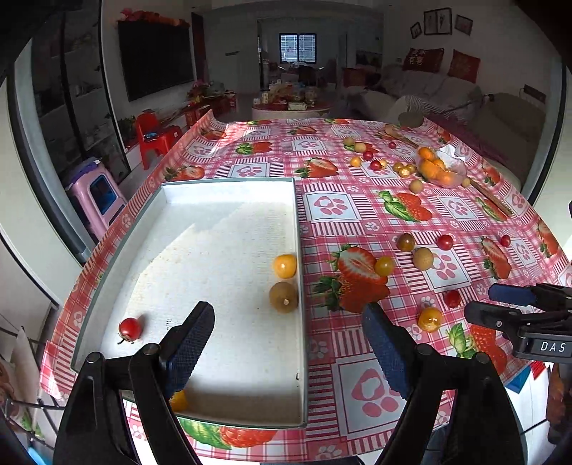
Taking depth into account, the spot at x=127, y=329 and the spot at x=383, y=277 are 26 centimeters apart.
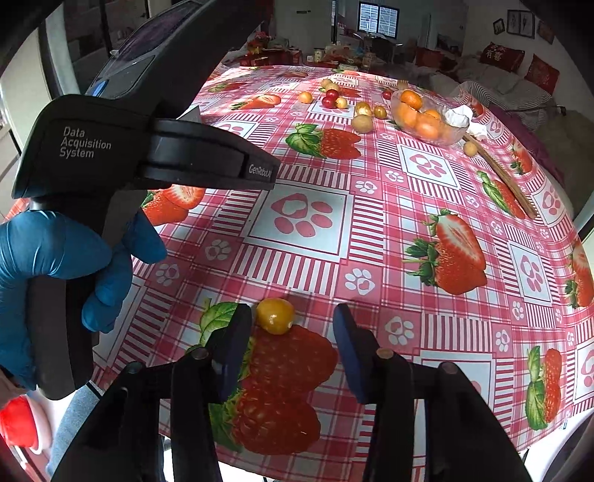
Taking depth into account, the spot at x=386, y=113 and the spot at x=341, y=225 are 24 centimeters apart.
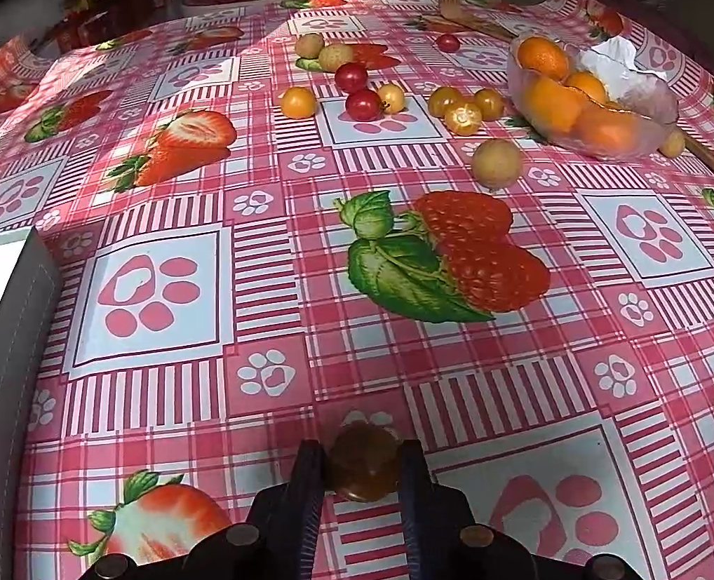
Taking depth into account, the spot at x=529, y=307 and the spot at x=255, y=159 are 16 centimeters apart.
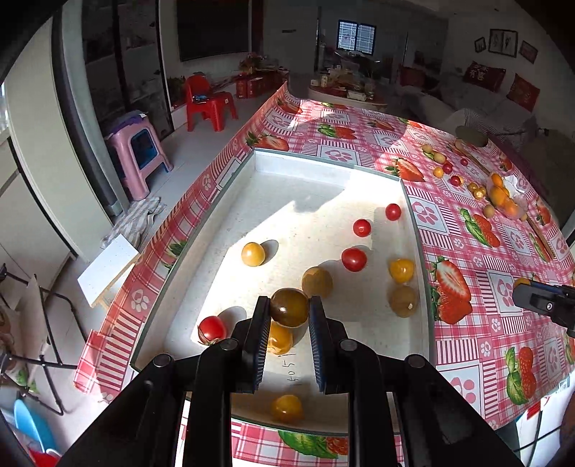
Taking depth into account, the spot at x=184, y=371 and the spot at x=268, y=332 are 5 centimeters apart.
